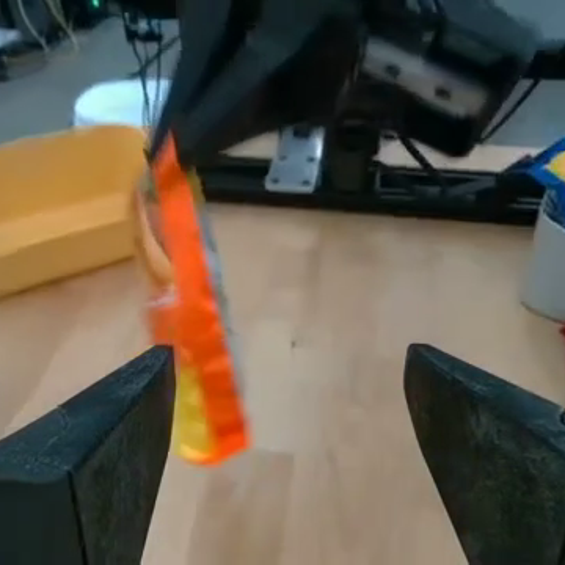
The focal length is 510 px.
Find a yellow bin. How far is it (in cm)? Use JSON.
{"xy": [21, 201], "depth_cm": 49.7}
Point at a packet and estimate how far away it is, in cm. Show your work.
Location: (174, 245)
Edges: (159, 153), (214, 463)
Span in the image = √((214 - 159)² + (463 - 153)²) = 315 px
Real span ≈ 10.2 cm
Distance from the camera = focal length × real span / span in the image = 510 × 10.2 / 315 = 16.5 cm
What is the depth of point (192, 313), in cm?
15.8
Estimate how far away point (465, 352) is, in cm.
36.7
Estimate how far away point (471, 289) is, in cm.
41.8
